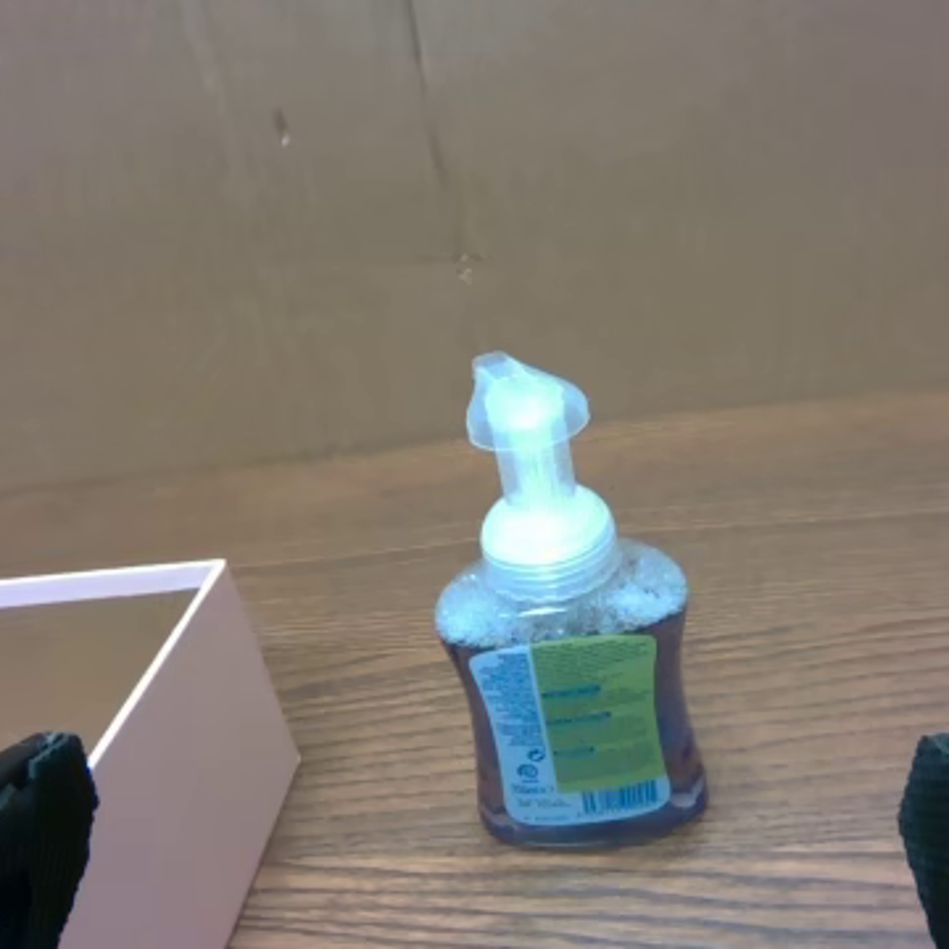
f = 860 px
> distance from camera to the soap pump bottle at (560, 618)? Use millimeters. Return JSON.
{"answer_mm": 261}
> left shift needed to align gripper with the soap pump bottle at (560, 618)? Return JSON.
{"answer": false}
